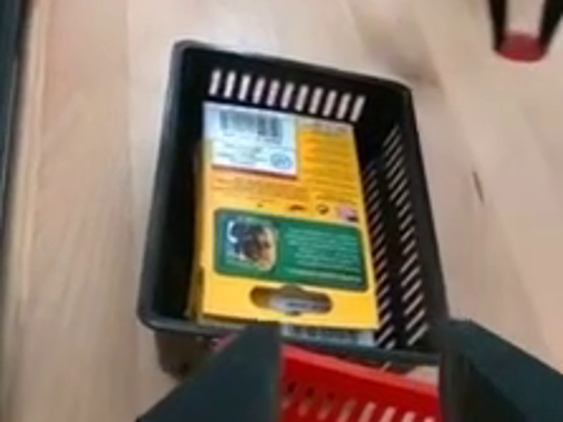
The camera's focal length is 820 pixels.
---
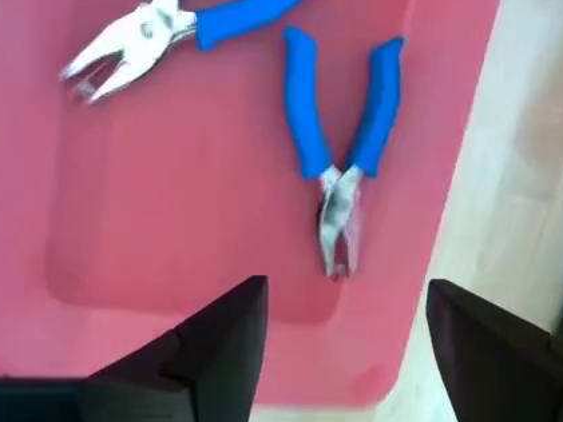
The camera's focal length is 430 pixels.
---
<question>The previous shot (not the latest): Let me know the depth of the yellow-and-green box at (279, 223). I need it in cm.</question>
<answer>33.7 cm</answer>
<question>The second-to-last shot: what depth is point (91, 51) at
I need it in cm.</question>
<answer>43.6 cm</answer>
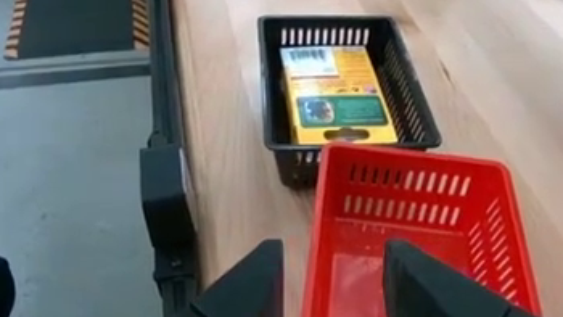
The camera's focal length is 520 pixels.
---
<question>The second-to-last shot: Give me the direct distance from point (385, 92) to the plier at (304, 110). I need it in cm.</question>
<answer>4.7 cm</answer>
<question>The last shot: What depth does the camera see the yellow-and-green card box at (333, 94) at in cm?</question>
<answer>39.0 cm</answer>
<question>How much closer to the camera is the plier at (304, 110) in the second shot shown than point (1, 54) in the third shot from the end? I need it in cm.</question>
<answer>18.6 cm</answer>
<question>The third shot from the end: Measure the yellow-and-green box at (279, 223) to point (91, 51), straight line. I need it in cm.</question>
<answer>16.6 cm</answer>
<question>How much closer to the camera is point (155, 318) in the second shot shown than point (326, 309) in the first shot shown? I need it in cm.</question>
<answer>6.9 cm</answer>
